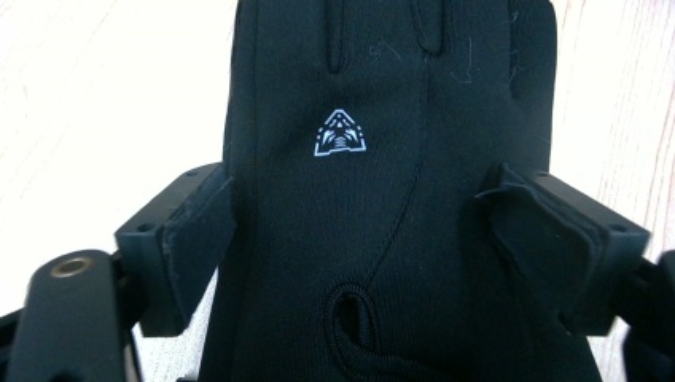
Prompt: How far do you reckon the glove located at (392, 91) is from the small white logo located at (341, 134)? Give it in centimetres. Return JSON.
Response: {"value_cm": 2.1}

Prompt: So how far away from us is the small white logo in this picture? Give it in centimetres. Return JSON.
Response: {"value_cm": 10.0}

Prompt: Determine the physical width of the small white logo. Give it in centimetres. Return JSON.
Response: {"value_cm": 1.2}

